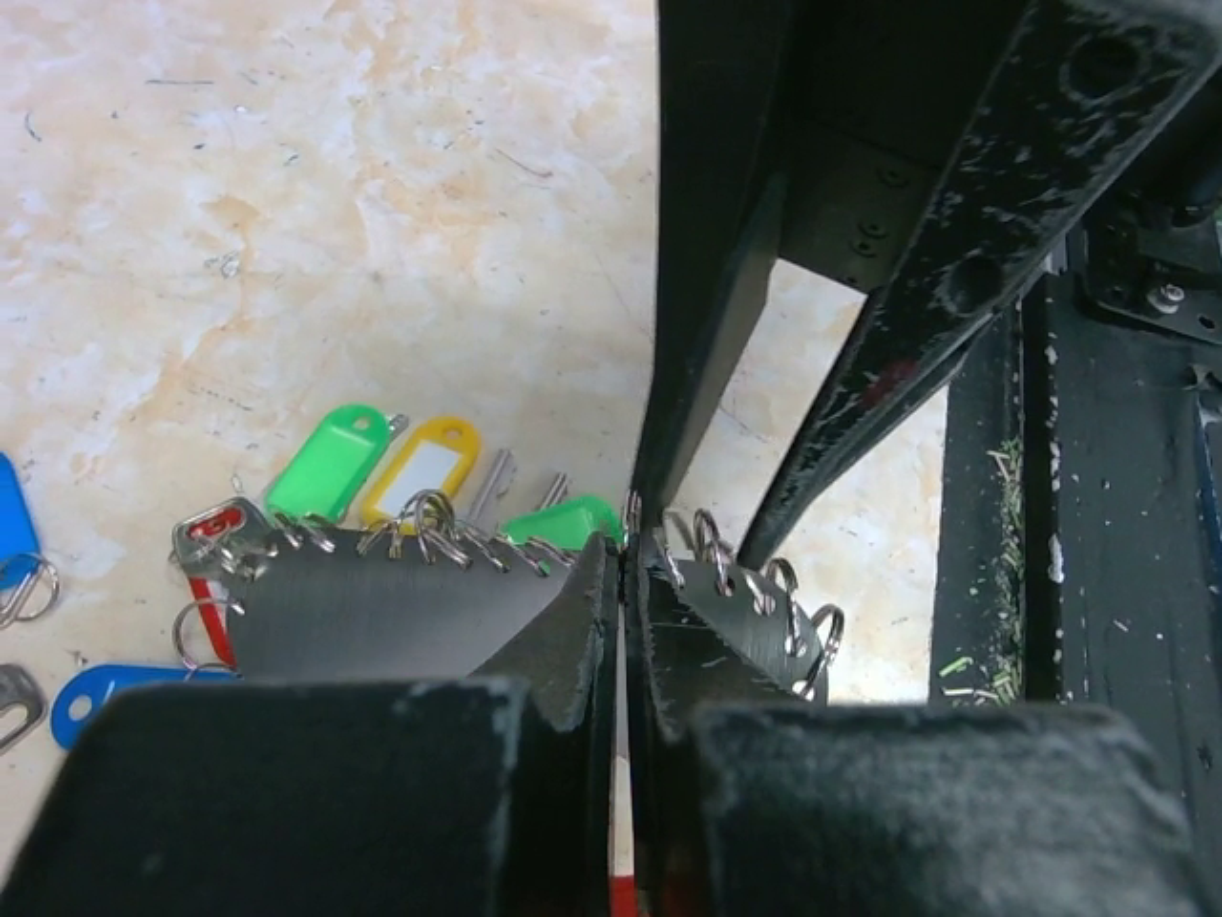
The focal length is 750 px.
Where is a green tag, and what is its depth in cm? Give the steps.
Pixel: (329, 469)
Edges: (302, 445), (360, 484)
Span in pixels = √((360 − 302)² + (484 − 445)²) = 70 px
Real span ≈ 2.2 cm
Depth = focal length × real span / span in pixels = 750 × 2.2 / 70 = 23.6 cm
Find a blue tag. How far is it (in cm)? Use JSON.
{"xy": [20, 539], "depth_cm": 20.0}
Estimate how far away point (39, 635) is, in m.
0.194
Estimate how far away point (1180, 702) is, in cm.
23.8
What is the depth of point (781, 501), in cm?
14.2
